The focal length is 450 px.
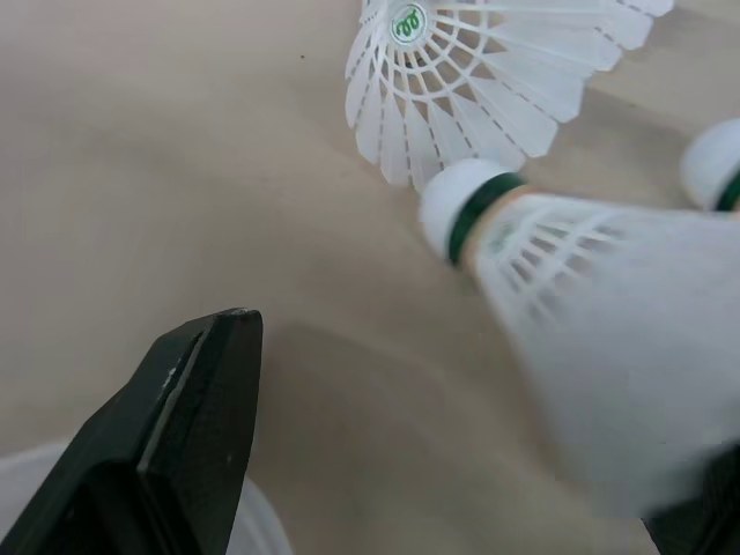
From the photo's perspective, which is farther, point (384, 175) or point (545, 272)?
point (384, 175)

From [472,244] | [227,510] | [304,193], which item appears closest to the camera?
[227,510]

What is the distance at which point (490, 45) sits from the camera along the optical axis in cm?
12.6

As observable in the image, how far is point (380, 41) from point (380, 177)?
1.71 inches

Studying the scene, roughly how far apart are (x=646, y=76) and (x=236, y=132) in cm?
11.8

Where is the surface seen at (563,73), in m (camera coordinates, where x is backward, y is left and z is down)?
(-0.123, -0.053, -0.057)

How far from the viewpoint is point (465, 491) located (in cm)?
8.6

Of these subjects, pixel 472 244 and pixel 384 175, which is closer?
pixel 472 244

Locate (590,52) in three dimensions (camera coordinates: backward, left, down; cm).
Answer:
(-12.2, -6.0, -6.3)

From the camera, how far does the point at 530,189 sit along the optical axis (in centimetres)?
9.5

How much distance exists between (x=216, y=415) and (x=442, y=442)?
4.6 cm

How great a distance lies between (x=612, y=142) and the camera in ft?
0.40

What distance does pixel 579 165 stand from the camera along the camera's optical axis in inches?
4.76

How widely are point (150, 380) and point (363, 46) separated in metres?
0.11

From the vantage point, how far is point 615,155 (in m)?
0.12

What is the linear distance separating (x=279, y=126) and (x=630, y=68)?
0.334ft

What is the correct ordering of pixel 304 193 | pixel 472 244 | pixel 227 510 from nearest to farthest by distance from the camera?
pixel 227 510 → pixel 472 244 → pixel 304 193

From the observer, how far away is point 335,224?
4.59 inches

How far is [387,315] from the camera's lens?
0.11m

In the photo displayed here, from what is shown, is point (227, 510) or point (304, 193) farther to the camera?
point (304, 193)

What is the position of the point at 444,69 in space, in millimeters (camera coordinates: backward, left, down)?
(-126, -20, -60)

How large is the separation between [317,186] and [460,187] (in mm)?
42

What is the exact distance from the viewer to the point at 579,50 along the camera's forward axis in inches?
4.80
